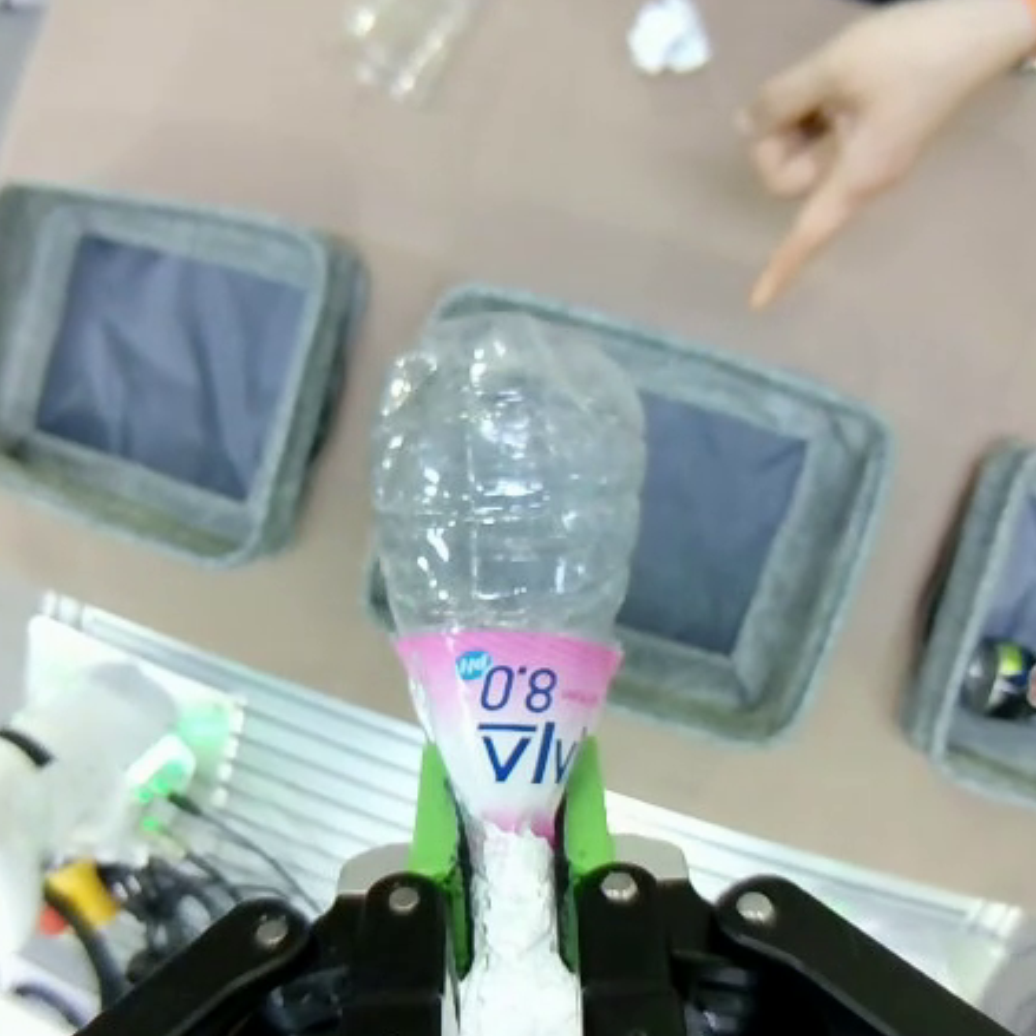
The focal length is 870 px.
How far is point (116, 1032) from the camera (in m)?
0.083
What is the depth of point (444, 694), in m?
0.123
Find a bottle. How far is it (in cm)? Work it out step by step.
Pixel: (510, 428)
Edges: (475, 815), (522, 317)
Size in pixels = sqrt((522 - 475)^2 + (815 - 317)^2) = 500 px
Real size ≈ 7.8 cm
Depth = focal length * real size / size in pixels = 870 * 7.8 / 500 = 13.6 cm
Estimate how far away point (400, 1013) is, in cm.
8.6
